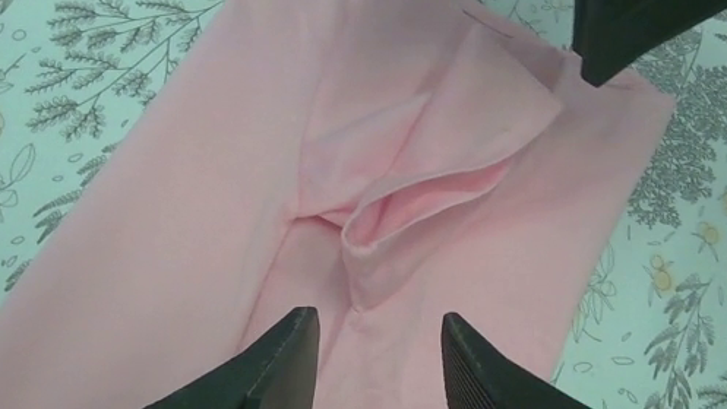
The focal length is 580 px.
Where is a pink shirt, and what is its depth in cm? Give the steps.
Position in the image: (367, 149)
Edge pixels: (126, 140), (555, 359)
Span in the image = √((555 − 126)² + (359 − 140)²) = 482 px
True span ≈ 24.6 cm
Depth = focal length × true span ÷ span in the image = 580 × 24.6 ÷ 482 = 29.6 cm
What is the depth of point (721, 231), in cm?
34.5
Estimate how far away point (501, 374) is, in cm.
9.9
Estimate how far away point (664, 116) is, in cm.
36.0
